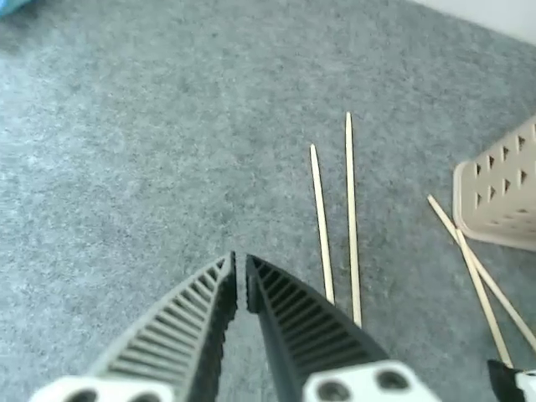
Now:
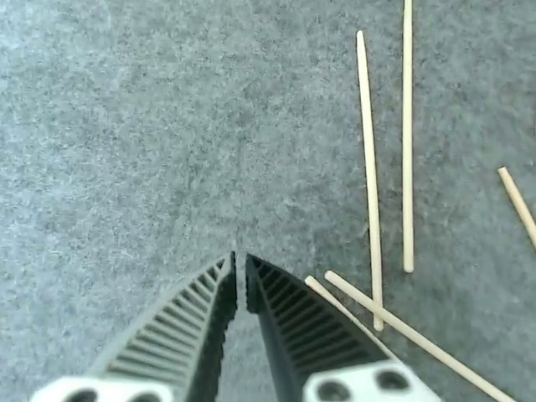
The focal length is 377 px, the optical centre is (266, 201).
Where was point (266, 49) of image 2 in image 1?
[242, 162]
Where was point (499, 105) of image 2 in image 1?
[424, 197]
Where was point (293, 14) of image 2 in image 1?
[262, 134]
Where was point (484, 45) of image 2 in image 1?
[409, 151]
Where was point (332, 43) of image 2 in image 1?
[292, 155]
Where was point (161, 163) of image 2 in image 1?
[162, 255]
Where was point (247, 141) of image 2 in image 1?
[228, 235]
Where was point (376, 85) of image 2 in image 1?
[327, 185]
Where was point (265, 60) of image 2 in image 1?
[241, 170]
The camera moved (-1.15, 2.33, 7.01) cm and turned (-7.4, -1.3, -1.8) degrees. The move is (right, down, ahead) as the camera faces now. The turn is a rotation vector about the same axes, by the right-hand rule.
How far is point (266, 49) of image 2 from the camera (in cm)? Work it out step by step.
Same point in image 1: (242, 162)
Lens distortion: small
Corrected for the turn = (242, 162) rotated by (7.4, 1.3, 1.8) degrees = (252, 111)
Disparity in y = 111 - 49 = 62 px
Pixels from centre = 111 - 201 = -90 px
Depth = (focal length * move down - pixels from centre * move ahead) / disparity = (377 * 2.33 - (-90) * 7.01) / 62 = (878.41 - (-630.9)) / 62 = 1509.31 / 62 = 24.3 cm
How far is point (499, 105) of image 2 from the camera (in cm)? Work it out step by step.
Same point in image 1: (424, 197)
Lens distortion: small
Corrected for the turn = (424, 197) rotated by (7.4, 1.3, 1.8) degrees = (436, 153)
Disparity in x = 436 - 499 = -63 px
Pixels from centre = 436 - 266 = 170 px
Depth = (focal length * move right - pixels from centre * move ahead) / disparity = (377 * (-1.15) - 170 * 7.01) / (-63) = (-433.55 - 1191.7) / (-63) = -1625.25 / (-63) = 25.8 cm
